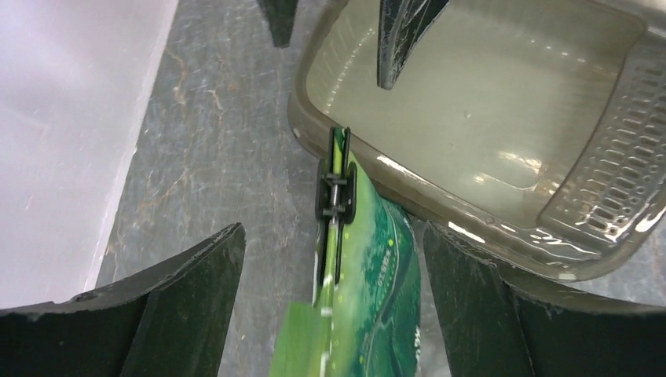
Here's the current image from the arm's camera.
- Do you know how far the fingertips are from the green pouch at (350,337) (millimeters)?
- 111mm, roughly.
